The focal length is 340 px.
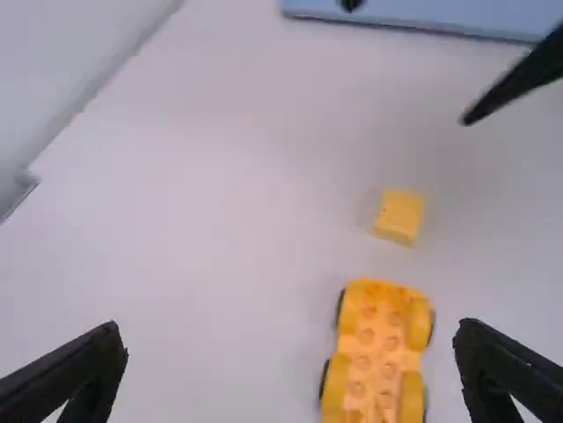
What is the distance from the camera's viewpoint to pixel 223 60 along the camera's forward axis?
0.44 m

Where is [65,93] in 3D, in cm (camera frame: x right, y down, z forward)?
(-27.5, -14.9, 41.8)

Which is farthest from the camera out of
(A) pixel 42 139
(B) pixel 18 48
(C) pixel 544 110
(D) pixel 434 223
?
(A) pixel 42 139

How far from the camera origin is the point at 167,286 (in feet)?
0.91

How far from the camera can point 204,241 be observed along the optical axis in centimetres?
29.7

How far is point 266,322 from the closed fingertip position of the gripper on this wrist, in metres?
0.17

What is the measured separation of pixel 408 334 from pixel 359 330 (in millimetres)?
30

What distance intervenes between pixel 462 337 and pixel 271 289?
186 mm

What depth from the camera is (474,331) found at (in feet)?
0.28

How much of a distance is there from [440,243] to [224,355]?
185 mm

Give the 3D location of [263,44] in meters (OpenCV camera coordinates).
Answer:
(-0.033, -0.222, 0.446)

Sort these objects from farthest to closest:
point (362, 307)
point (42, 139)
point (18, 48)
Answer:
point (42, 139)
point (18, 48)
point (362, 307)

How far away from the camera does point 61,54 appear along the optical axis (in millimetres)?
401

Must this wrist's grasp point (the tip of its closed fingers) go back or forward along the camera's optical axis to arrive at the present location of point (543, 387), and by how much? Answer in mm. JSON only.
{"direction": "back", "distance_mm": 32}

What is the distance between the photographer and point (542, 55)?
14.0 centimetres

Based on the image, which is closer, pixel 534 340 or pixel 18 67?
pixel 534 340

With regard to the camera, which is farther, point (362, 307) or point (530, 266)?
point (530, 266)

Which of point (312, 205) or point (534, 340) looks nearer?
point (534, 340)

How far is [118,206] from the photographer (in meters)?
0.33

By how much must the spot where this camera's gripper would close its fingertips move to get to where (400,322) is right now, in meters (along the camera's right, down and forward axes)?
(0.071, 0.034, 0.124)

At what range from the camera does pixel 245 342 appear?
0.25 meters

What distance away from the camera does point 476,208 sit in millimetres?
283

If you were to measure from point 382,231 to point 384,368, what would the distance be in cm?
10.6

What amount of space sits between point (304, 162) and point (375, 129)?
80 millimetres

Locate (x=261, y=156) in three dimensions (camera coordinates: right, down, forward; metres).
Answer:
(-0.027, -0.058, 0.341)

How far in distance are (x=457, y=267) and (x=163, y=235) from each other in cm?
24.5

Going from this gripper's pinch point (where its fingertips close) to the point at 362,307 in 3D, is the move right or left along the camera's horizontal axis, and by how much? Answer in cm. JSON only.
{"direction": "right", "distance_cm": 4.8}
